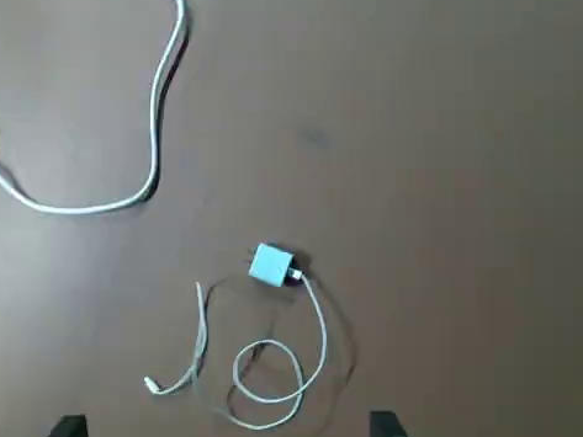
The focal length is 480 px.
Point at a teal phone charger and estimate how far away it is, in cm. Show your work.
Location: (273, 265)
Opposite edges: (263, 282), (277, 247)
Size in pixels = √((277 − 263)² + (282 − 247)²) = 38 px
Physical size ≈ 4.4 cm
Depth = focal length × physical size ÷ size in pixels = 480 × 4.4 ÷ 38 = 55.6 cm
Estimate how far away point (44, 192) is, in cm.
64.2
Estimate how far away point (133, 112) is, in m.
0.617
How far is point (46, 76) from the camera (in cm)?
63.5
